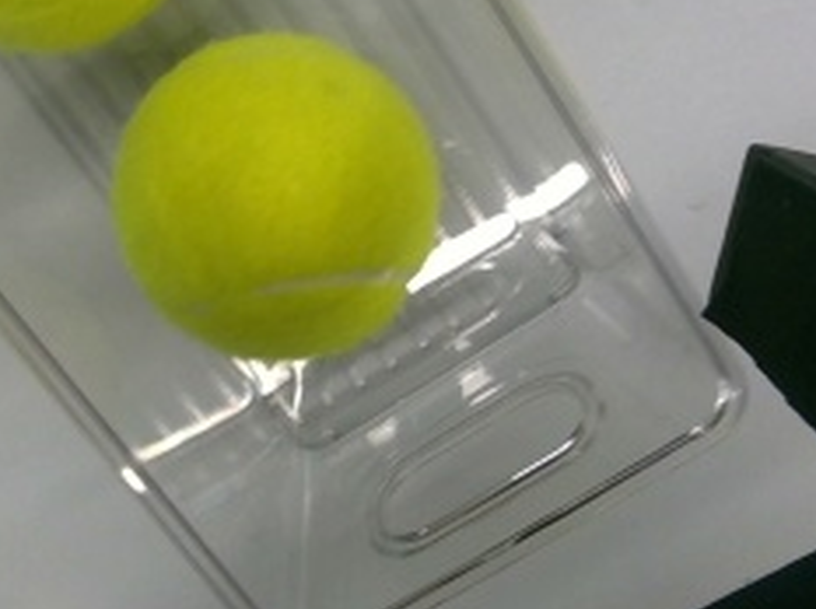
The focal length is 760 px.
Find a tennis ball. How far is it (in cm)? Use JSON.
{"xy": [274, 183], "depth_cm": 13.0}
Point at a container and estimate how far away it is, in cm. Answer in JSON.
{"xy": [351, 477], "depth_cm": 21.5}
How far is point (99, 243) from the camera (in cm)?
20.0
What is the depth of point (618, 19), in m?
0.186
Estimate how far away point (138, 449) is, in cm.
21.4
